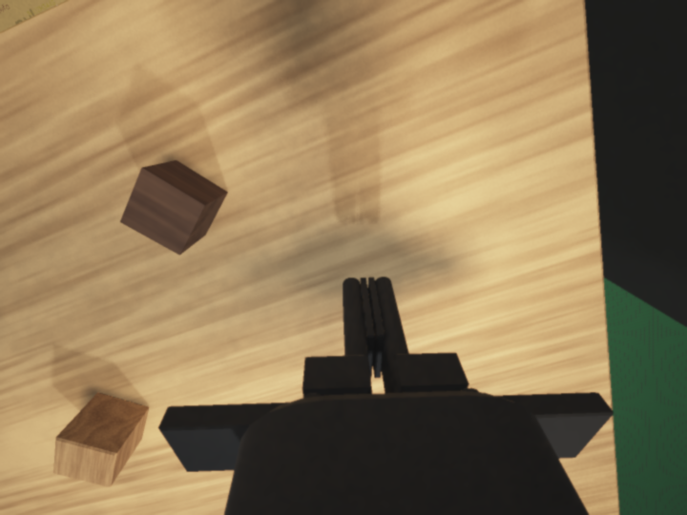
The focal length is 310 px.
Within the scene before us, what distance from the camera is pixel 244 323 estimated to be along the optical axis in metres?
0.16

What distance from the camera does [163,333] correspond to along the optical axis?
165mm

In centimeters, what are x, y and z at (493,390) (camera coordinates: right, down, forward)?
(8.5, 7.6, 17.7)

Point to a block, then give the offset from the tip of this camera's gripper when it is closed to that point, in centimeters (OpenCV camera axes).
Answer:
(173, 205), offset (-7.1, -3.5, -1.0)

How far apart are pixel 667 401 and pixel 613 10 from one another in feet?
5.56

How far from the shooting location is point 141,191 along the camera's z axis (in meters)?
0.11

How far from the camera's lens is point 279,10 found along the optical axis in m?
0.11

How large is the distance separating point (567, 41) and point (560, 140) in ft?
0.11

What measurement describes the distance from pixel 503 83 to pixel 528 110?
15 mm

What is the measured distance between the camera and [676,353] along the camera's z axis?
4.174ft

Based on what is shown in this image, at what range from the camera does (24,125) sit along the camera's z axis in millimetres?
126

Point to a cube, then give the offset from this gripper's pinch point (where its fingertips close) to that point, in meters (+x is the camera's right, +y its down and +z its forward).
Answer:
(99, 440), offset (-0.136, 0.079, 0.038)

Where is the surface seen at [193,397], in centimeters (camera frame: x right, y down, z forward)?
(-8.8, 8.2, 18.3)

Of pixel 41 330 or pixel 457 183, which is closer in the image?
pixel 457 183

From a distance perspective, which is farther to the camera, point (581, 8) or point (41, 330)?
point (41, 330)

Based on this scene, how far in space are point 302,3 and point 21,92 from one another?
114 mm

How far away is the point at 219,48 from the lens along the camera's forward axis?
11.4 cm

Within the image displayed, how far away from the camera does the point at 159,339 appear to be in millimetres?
167

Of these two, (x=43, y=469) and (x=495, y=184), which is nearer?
(x=495, y=184)
